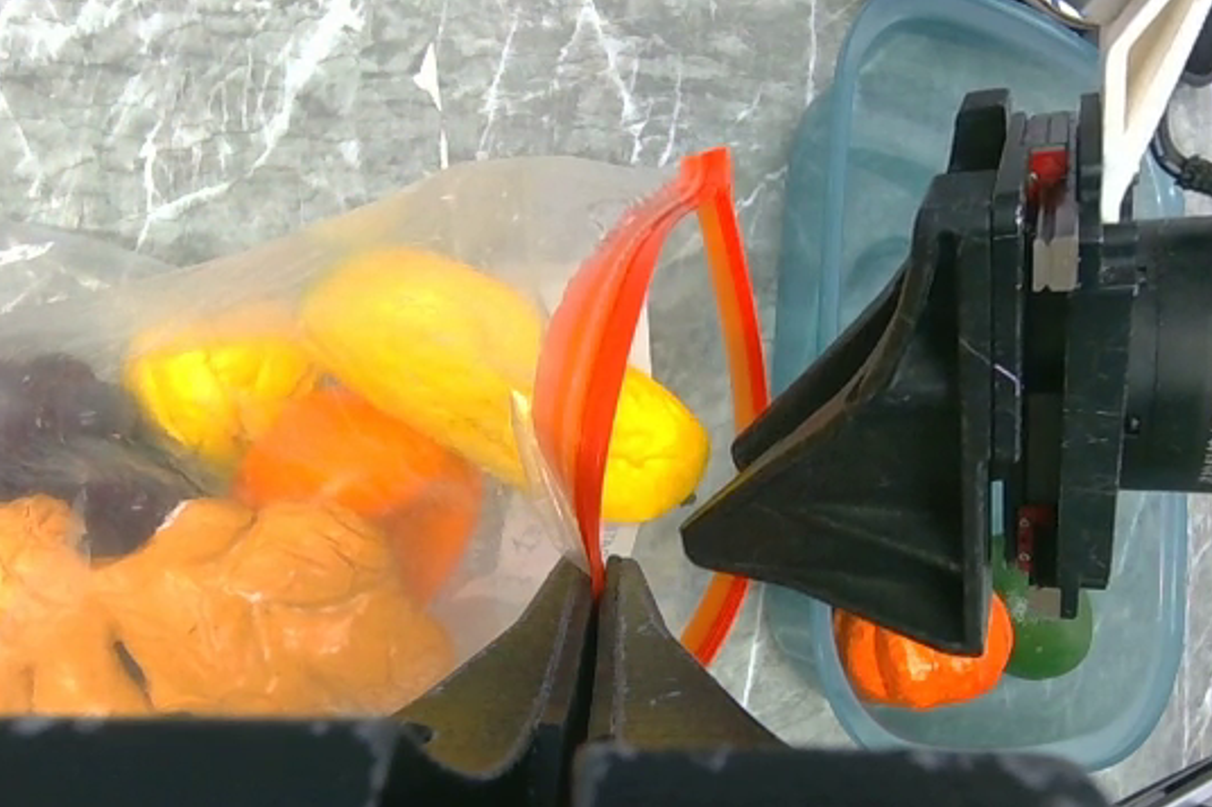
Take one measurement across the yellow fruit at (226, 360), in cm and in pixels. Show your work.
True size ≈ 4.8 cm
Endpoints: (159, 426), (276, 313)
Size in pixels = √((276 - 159)² + (426 - 313)²) = 163 px
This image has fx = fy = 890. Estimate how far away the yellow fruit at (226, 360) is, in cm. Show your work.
Distance = focal length × true size / size in pixels = 890 × 4.8 / 163 = 26.2 cm
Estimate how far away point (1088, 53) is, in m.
0.457
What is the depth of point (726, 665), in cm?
41.2
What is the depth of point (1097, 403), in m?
0.155
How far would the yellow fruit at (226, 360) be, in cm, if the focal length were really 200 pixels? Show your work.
Distance = focal length × true size / size in pixels = 200 × 4.8 / 163 = 5.9 cm
